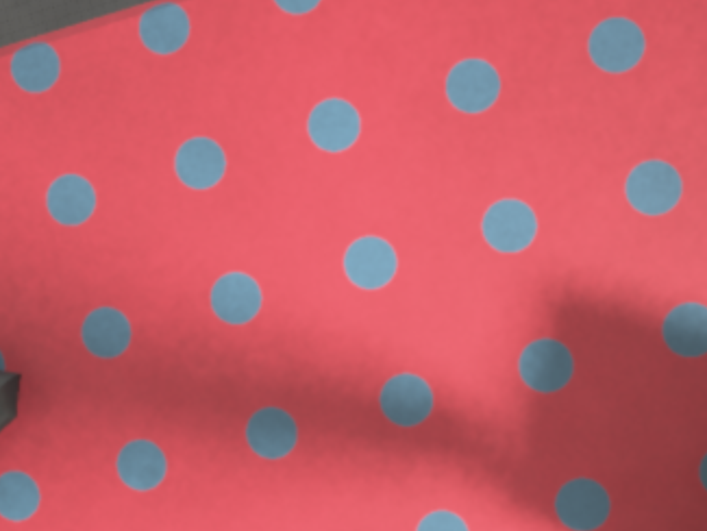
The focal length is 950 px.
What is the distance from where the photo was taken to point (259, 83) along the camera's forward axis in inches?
5.04

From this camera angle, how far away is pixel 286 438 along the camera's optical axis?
129 millimetres

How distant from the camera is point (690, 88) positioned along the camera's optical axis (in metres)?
0.12

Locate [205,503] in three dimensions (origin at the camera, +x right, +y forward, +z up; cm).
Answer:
(-2.0, 13.0, -3.3)

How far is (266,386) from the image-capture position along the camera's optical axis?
5.07 inches

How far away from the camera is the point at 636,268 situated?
12.3 cm

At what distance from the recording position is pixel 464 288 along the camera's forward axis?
0.412 feet

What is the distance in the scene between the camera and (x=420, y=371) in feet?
0.41

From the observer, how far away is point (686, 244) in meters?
0.12

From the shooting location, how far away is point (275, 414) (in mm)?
129
